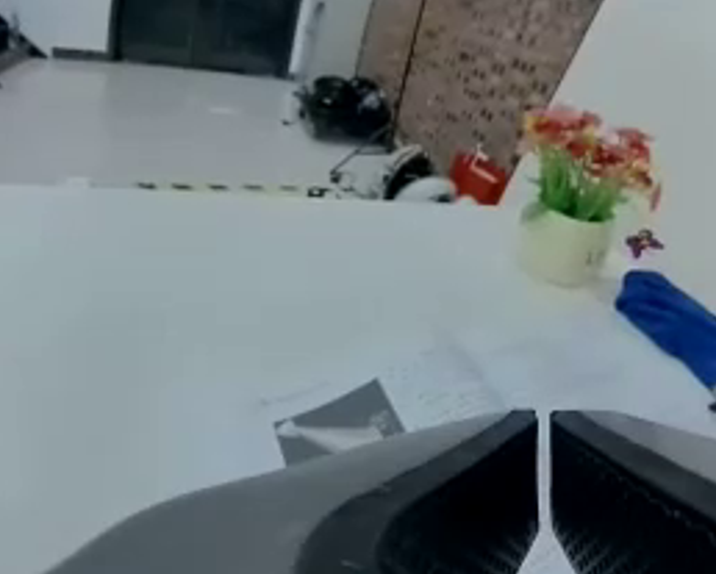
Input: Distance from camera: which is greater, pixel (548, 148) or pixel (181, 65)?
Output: pixel (181, 65)
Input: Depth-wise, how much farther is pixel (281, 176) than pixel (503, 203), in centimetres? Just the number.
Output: 113
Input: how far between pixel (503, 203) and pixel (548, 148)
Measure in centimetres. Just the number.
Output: 103
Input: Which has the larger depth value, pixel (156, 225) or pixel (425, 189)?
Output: pixel (425, 189)
